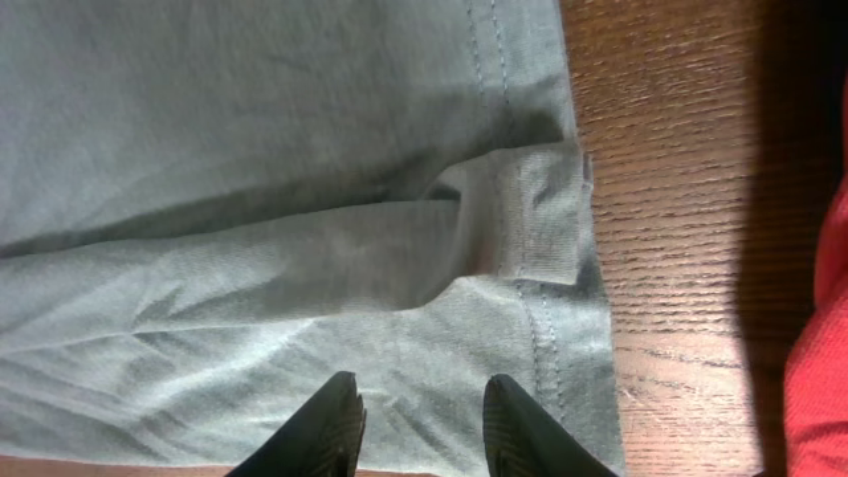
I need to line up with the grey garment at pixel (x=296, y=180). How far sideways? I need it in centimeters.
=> 3.7 centimeters left
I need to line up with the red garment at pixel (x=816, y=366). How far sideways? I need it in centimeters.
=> 9.3 centimeters right
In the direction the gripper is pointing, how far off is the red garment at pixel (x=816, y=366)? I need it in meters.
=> 0.007 meters
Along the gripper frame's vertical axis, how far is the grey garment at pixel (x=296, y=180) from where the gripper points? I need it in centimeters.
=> 3.4 centimeters up
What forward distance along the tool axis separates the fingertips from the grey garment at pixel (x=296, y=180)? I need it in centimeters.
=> 5.0 centimeters
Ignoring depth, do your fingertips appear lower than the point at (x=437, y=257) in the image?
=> yes
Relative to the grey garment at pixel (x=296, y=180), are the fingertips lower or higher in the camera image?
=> lower
